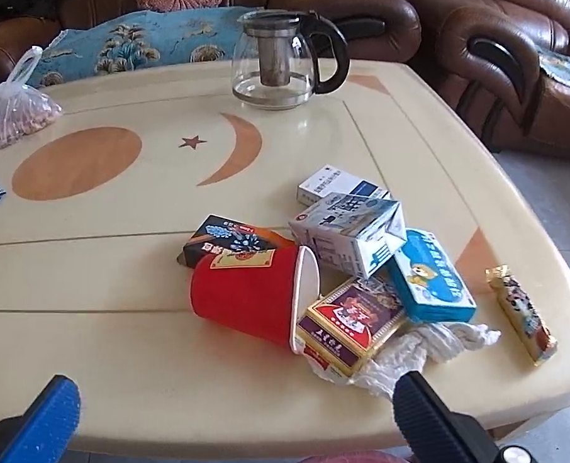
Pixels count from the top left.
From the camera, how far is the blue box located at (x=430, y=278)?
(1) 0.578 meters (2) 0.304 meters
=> (2)
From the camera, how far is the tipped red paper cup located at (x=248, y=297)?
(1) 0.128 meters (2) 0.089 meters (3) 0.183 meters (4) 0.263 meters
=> (4)
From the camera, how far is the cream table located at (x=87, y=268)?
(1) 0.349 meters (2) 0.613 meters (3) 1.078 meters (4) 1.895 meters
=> (1)
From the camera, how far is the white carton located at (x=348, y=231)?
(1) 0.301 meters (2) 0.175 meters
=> (1)
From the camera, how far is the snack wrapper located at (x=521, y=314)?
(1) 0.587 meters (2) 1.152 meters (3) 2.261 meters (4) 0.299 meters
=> (4)
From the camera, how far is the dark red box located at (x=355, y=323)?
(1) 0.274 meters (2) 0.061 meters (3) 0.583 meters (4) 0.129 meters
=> (1)
